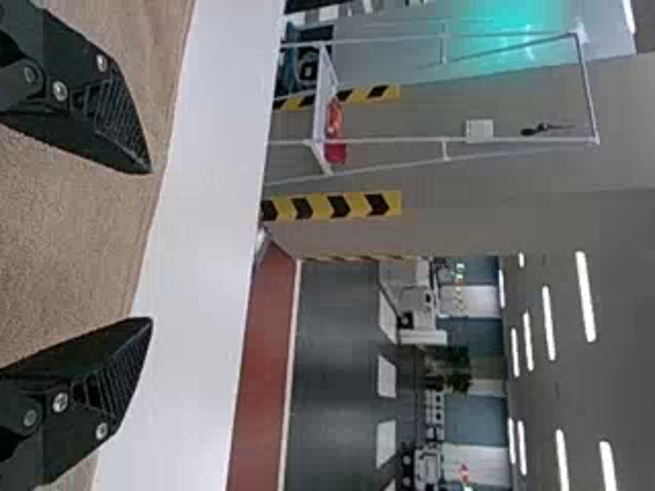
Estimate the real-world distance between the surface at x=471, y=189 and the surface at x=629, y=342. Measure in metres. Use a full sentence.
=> As the crow flies, the surface at x=471, y=189 to the surface at x=629, y=342 is 3.56 m.
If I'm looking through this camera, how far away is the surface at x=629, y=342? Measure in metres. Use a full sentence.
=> The surface at x=629, y=342 has a depth from the camera of 4.44 m.
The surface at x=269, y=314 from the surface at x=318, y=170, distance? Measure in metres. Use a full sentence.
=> Measured in 3D, the distance from the surface at x=269, y=314 to the surface at x=318, y=170 is 0.97 m.
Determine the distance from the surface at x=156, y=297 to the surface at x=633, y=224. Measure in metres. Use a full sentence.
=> The actual distance between the surface at x=156, y=297 and the surface at x=633, y=224 is close to 2.39 m.
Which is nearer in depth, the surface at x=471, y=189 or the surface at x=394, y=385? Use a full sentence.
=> Comparing the surface at x=471, y=189 with the surface at x=394, y=385, the nearer to the camera is the surface at x=471, y=189.
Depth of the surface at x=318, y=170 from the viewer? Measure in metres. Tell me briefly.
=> The depth at the surface at x=318, y=170 is 2.22 m.
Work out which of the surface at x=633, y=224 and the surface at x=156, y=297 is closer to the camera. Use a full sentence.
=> Out of the surface at x=633, y=224 and the surface at x=156, y=297, closest to the camera is the surface at x=156, y=297.
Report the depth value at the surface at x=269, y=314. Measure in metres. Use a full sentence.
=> The distance from the camera to the surface at x=269, y=314 is 2.69 m.
